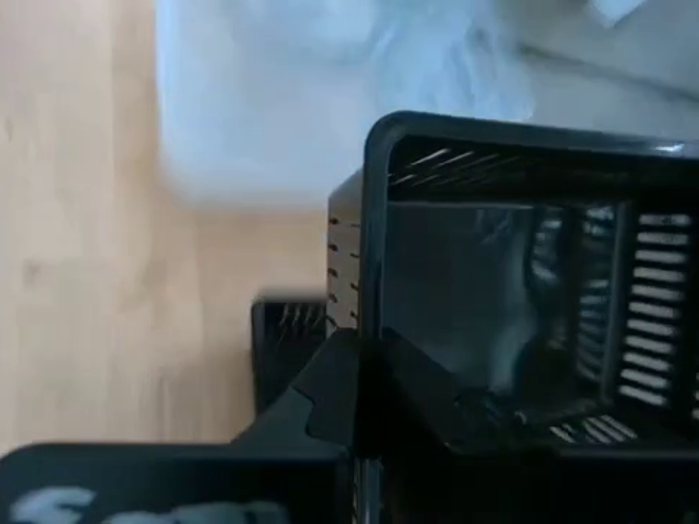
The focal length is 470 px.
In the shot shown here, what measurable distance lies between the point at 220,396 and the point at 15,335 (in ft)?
0.36

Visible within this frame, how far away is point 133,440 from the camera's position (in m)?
0.23

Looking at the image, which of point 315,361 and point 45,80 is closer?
point 315,361

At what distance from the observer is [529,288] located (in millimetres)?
205

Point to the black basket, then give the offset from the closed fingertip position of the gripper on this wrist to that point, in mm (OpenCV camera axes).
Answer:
(545,291), offset (81, -7, 98)

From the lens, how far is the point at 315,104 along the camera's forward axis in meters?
0.38

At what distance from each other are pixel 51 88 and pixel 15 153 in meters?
0.05

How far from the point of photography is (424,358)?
0.287 ft

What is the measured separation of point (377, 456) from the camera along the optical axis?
94 mm

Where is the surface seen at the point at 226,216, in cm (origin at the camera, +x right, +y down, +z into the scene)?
(-8.1, -3.0, 30.5)

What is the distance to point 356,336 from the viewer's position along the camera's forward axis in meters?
0.10

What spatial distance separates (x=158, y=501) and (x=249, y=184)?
11.68 inches

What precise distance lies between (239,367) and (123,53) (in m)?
0.23

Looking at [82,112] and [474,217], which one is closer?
[474,217]

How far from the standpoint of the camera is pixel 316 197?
340 mm

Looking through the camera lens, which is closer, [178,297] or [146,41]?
[178,297]

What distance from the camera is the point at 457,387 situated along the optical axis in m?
0.08

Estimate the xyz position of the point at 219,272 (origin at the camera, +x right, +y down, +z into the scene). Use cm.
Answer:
(-8.1, 0.7, 28.8)
